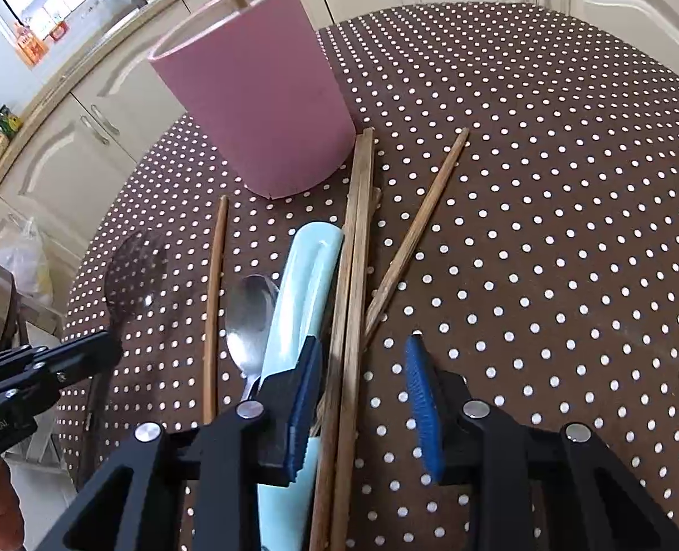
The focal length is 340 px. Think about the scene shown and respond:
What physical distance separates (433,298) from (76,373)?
0.193 meters

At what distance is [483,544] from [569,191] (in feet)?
0.549

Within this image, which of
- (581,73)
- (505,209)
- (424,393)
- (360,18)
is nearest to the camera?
(424,393)

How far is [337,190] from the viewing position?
0.196 m

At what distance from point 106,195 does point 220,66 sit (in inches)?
44.50

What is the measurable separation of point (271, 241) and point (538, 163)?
15.8 centimetres

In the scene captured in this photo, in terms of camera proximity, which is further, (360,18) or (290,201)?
(360,18)

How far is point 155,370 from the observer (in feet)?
0.612

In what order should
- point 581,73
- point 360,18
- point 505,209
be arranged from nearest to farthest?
point 505,209 → point 581,73 → point 360,18

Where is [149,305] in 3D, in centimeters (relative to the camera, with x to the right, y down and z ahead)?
(-13.1, 2.2, 21.1)

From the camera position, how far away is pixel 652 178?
5.10 inches

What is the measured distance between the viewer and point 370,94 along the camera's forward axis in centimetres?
22.7

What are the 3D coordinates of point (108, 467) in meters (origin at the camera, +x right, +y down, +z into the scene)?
(-0.057, 0.047, 0.060)

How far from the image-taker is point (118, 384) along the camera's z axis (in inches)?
7.60

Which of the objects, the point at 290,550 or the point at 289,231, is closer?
the point at 290,550

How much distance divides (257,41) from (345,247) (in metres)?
0.106

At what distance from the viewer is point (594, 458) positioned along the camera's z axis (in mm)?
55

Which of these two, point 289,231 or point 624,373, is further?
point 289,231

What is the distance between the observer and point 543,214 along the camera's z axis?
147 millimetres

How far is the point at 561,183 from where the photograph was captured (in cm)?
15.0

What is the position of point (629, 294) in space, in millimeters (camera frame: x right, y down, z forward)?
(131, 10, 116)

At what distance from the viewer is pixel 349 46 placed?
274mm

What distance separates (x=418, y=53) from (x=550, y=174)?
0.161 metres
